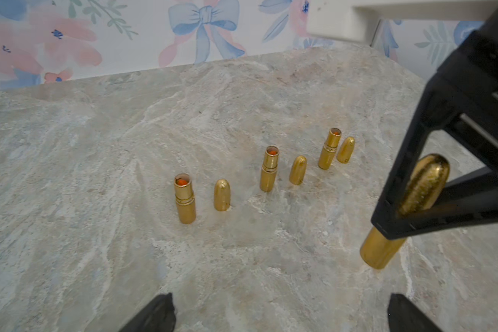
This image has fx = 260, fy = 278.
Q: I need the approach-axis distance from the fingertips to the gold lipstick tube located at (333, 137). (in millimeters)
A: 255 millimeters.
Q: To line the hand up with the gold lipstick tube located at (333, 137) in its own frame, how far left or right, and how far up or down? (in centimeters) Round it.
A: Right: 7 centimeters, down: 4 centimeters.
